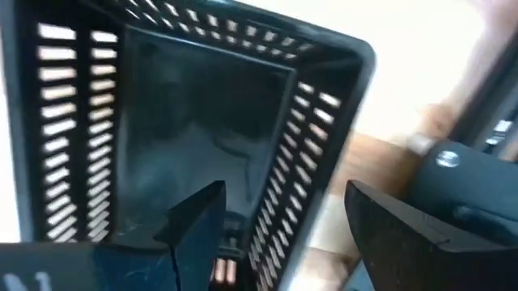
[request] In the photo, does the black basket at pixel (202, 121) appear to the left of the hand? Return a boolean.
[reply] true
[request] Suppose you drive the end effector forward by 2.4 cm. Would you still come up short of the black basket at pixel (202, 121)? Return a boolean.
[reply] true
